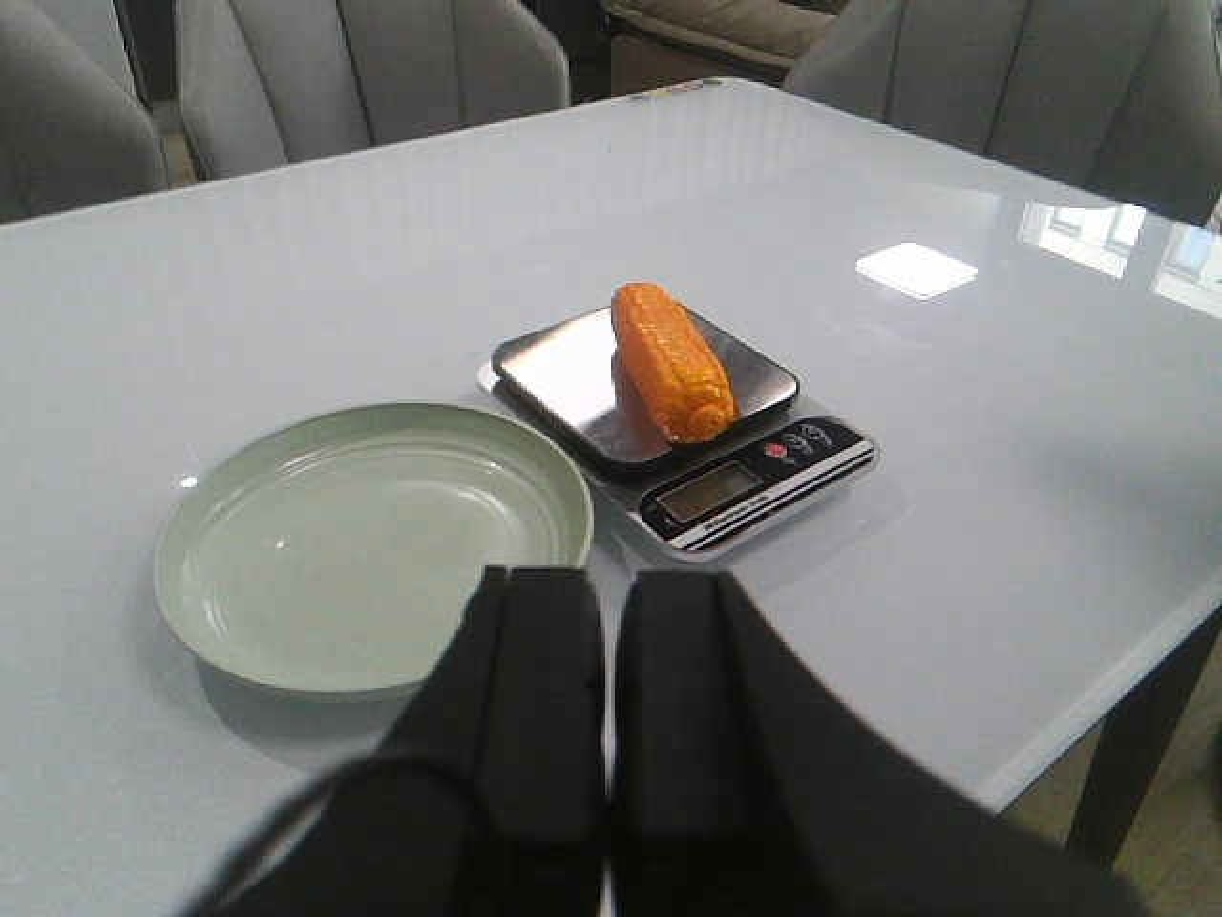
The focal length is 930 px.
How far is the plate at (319, 564) from where the picture was taken (centimeters)? Answer: 44.2
What's the distance to the corn at (669, 358) from the camera position (centimeters)? Answer: 47.0
How wide does the corn at (669, 358) measure (centimeters)? Answer: 4.3
